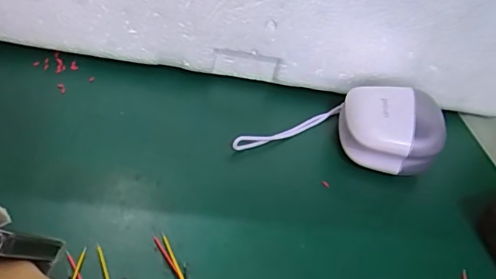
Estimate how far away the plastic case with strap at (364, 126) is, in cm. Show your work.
Edge pixels: (235, 138), (427, 167)
Real size ≈ 11.8 cm
Size in the image = √((427 − 235)² + (167 − 138)²) = 194 px
Focal length ≈ 470 px
Distance = focal length × real size ÷ size in the image = 470 × 11.8 ÷ 194 = 28.6 cm
